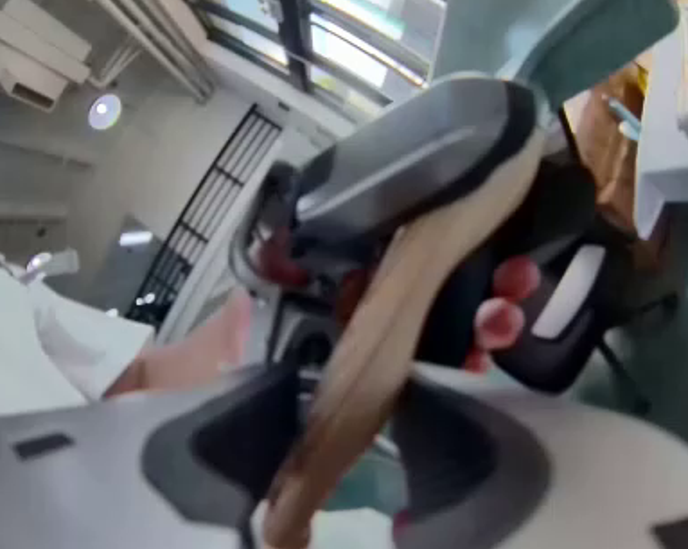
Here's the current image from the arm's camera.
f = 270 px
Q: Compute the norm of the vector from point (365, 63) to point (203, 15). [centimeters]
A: ~272.4 centimeters.
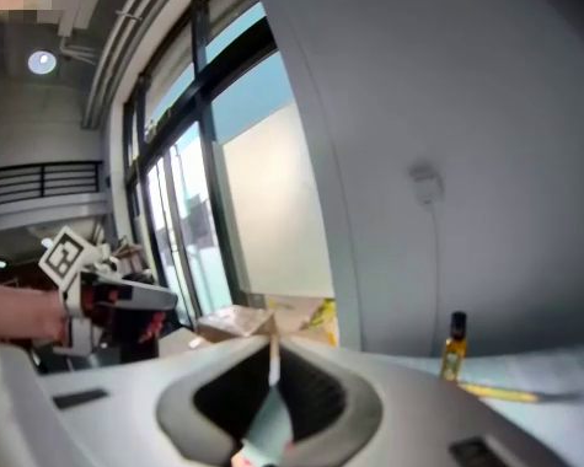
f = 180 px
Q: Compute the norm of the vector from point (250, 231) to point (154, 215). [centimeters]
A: ~172.4 centimeters.
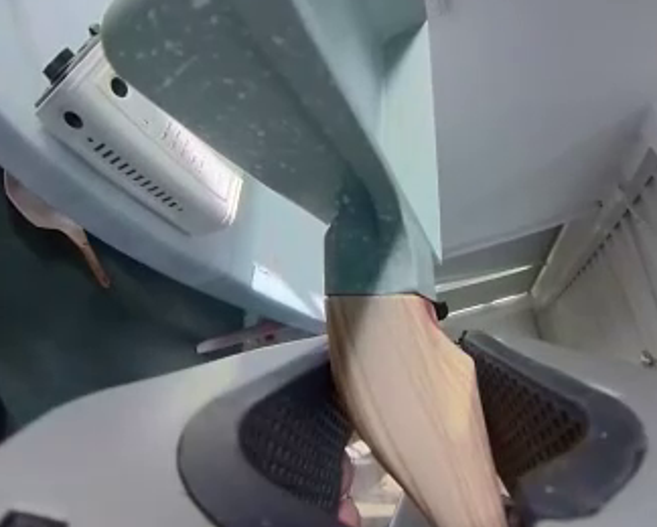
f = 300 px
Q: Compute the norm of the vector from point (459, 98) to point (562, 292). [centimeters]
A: ~428.0 centimeters.
